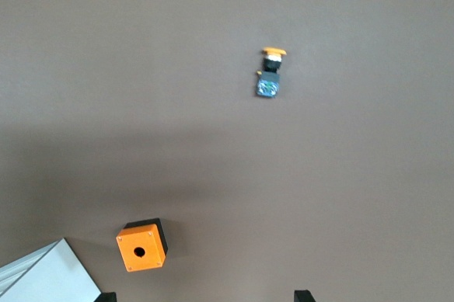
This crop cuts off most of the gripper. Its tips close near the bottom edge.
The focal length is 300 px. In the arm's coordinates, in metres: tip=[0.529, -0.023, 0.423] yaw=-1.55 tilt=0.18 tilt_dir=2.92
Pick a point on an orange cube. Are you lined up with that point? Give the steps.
Orange cube: at (141, 248)
Spot straight below the gripper: (227, 154)
Gap right in the image ≈ -0.168 m
Gap up in the image ≈ -0.174 m
Image right, in the arm's axes = (cos(yaw), sin(yaw)) = (cos(-1.55), sin(-1.55)) = (0.021, -1.000)
Image up, in the arm's axes = (-sin(yaw), cos(yaw)) = (1.000, 0.021)
Move = gap right · image right + gap up · image up = -0.168 · (0.021, -1.000) + (-0.174) · (1.000, 0.021) = (-0.178, 0.164) m
Goal = tip + move = (0.529, -0.023) + (-0.178, 0.164) = (0.351, 0.141) m
Distance to move = √((-0.178)² + 0.164²) = 0.242 m
Lined up (within 0.02 m)? 0.242 ≥ 0.02, so no
